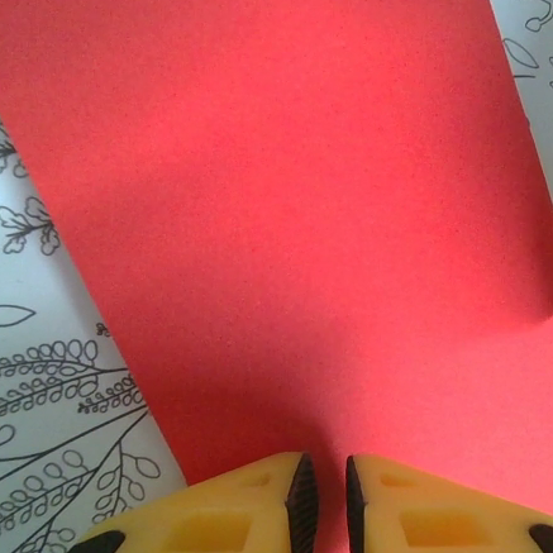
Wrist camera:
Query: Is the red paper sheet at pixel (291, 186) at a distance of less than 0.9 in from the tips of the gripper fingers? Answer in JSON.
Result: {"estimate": false}
